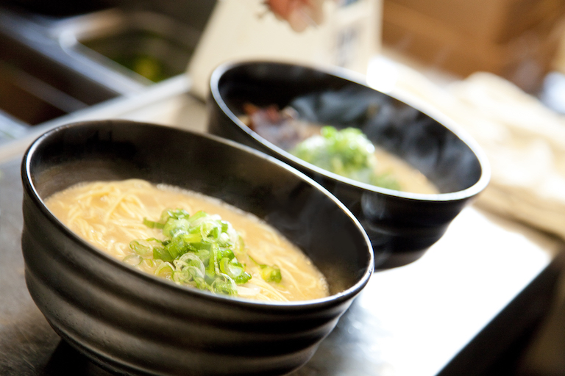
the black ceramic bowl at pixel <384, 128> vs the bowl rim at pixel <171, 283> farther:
black ceramic bowl
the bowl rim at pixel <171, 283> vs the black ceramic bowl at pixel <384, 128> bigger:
black ceramic bowl
